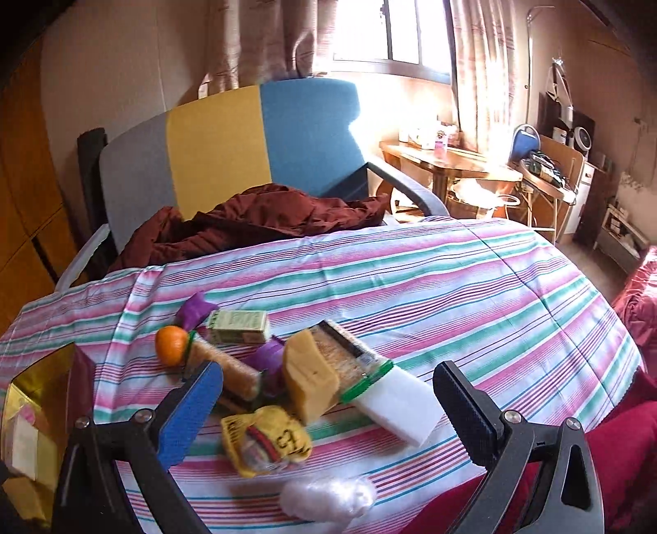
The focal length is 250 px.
Measure how far the yellow wrapped snack at pixel x=265, y=445 and the white block at pixel x=396, y=404 are from each other. Measure in inches.
4.7in
If you measured straight from the green box at pixel x=238, y=326 to the side table at pixel x=451, y=164 with a ruler, what would you get, in inches?
37.0in
Is the side table at pixel x=451, y=164 more in the foreground than the green box at pixel x=238, y=326?
Nope
Which object, the white block at pixel x=396, y=404 or the yellow wrapped snack at pixel x=265, y=445, has more distance to the camera?
The white block
Give the depth of the yellow sponge at pixel x=310, y=379 relative to the camera. Measure in inches.
7.4in
Depth check: which is nearer the camera, the spot at x=276, y=233 or the spot at x=251, y=253?
The spot at x=251, y=253
